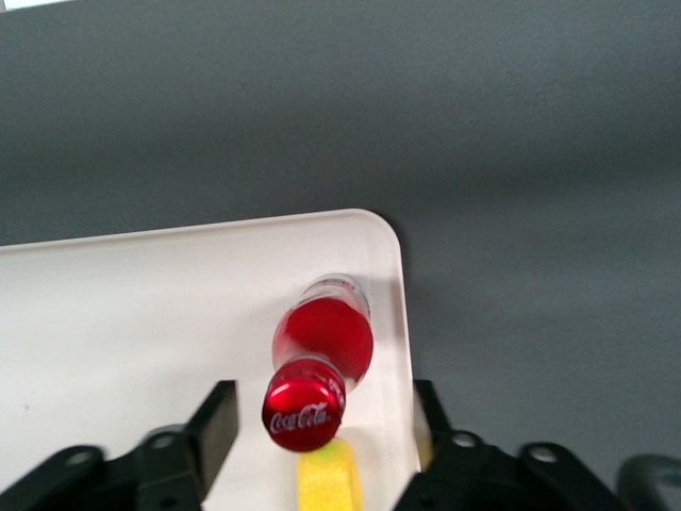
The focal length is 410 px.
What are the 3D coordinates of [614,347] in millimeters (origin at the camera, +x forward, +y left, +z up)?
(314, -208, -71)

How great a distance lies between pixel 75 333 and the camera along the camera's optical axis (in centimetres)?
31.6

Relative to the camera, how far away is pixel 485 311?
1.026ft

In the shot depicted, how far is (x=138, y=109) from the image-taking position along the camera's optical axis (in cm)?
30.6

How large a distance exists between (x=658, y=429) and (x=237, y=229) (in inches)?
14.20

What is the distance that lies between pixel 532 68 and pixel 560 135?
0.177ft

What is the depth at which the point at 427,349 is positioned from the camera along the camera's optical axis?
31.5 centimetres

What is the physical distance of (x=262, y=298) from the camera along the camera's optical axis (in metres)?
0.313

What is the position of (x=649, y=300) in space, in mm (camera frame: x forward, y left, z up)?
(311, -233, -34)

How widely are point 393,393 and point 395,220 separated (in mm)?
132

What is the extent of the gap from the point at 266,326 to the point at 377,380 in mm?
94

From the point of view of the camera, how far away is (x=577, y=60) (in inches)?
11.91

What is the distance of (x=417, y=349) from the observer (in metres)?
0.315

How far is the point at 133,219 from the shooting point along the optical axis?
311 mm

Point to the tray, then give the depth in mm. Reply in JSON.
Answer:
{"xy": [129, 309], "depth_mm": 314}

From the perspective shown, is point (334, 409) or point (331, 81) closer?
point (334, 409)

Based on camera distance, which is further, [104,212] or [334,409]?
[104,212]

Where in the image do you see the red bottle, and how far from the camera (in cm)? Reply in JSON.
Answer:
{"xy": [322, 335], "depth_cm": 18.1}
